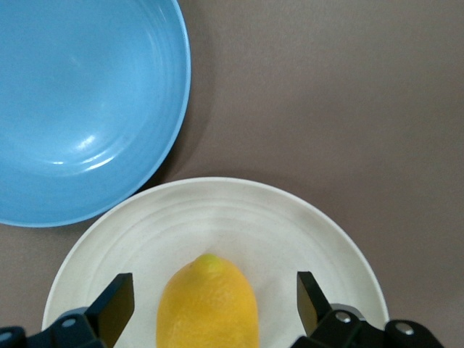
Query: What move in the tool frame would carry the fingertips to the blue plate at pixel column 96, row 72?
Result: 83 millimeters to the left, then 126 millimeters up, then 42 millimeters forward
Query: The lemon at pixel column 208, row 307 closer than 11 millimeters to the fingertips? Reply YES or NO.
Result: NO
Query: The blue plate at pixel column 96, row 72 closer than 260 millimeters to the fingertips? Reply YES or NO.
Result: YES
